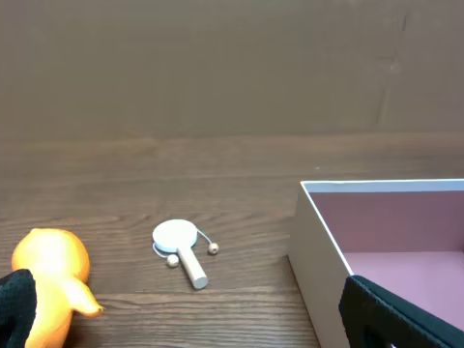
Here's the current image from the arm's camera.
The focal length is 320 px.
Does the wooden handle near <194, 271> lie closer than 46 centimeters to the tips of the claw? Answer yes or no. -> yes
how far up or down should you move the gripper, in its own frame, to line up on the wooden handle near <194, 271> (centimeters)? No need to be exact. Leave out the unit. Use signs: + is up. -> -14
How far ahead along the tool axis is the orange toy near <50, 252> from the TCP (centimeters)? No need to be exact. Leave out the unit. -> 14
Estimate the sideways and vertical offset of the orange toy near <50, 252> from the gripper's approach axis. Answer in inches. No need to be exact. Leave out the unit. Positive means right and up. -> (-5, -4)
